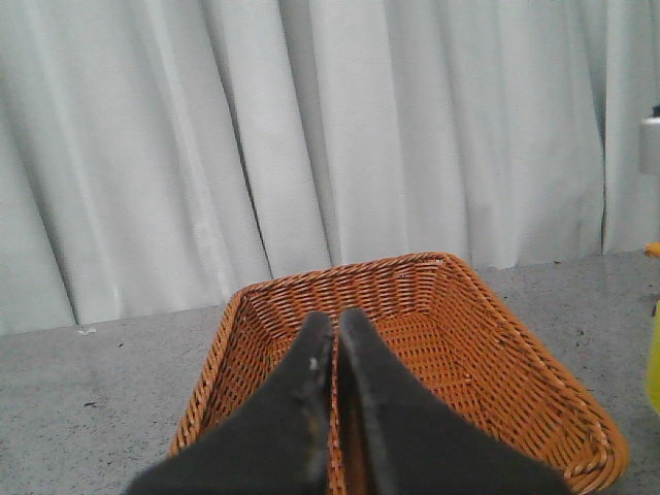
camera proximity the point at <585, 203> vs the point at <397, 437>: the point at <397, 437>
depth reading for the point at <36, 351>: 65 cm
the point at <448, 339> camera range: 48 cm
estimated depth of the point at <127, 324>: 69 cm
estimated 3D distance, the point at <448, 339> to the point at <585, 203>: 29 cm
